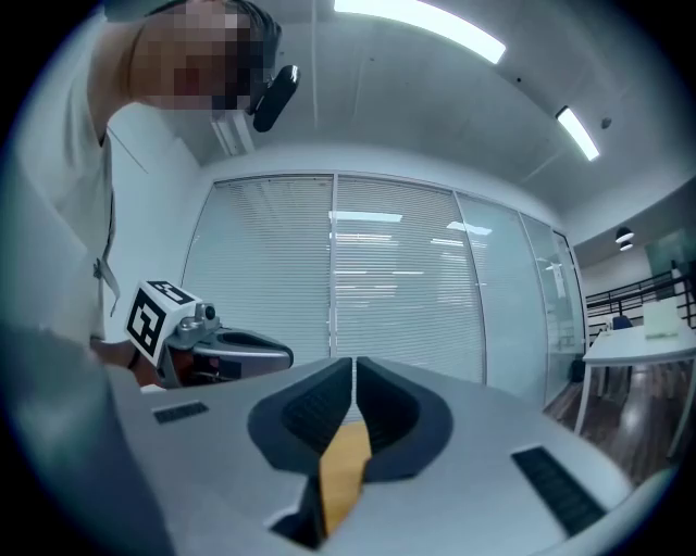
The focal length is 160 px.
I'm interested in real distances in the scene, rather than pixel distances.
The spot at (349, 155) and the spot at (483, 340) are one thousand eight hundred eighty-five millimetres apart.
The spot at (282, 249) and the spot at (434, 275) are one thousand forty-one millimetres apart.
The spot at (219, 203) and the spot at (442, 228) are one thousand eight hundred three millimetres apart.
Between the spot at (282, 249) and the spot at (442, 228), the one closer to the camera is the spot at (282, 249).
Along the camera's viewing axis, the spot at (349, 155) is one thousand two hundred eighty-one millimetres out.
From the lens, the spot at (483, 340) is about nine hundred eighty-nine millimetres away.
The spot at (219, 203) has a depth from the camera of one thousand forty-eight millimetres.
